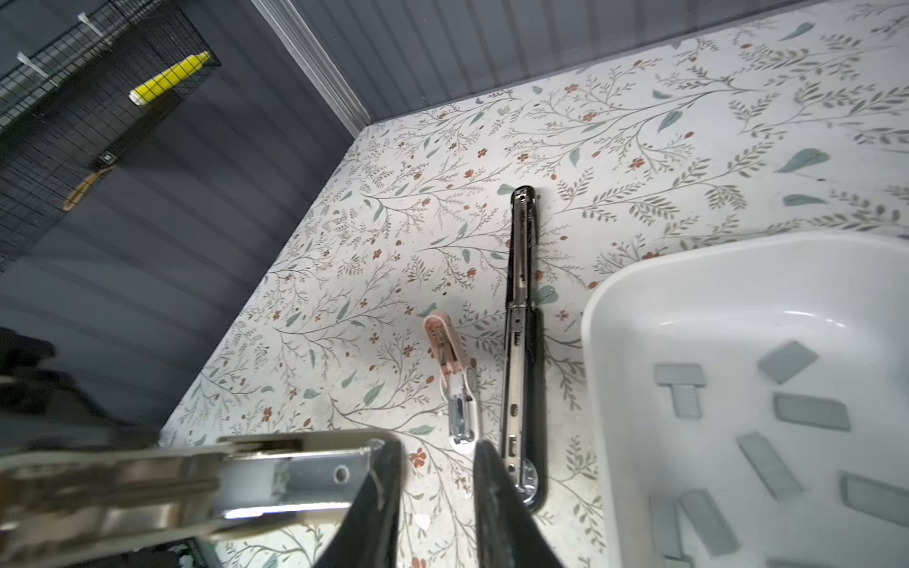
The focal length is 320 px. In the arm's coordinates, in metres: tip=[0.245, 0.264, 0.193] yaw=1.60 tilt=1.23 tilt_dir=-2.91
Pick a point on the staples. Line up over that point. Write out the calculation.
Staples: at (811, 412)
Spot straight below the gripper: (565, 517)
Offset right in the picture ≈ 0.150 m
Offset up in the picture ≈ 0.039 m
Picture right, in the arm's axes = (cos(yaw), sin(yaw)) = (cos(1.60), sin(1.60)) = (-0.029, 1.000)
Picture up, in the arm's axes = (-sin(yaw), cos(yaw)) = (-1.000, -0.029)
Move = offset right × picture right + offset up × picture up = 0.150 × (-0.029, 1.000) + 0.039 × (-1.000, -0.029) = (-0.043, 0.149) m
New position = tip + move = (0.245, 0.264) + (-0.043, 0.149) = (0.202, 0.413) m
Distance to move = √((-0.043)² + 0.149²) = 0.155 m
Lined up before moving (within 0.02 m)? 0.155 ≥ 0.02, so no
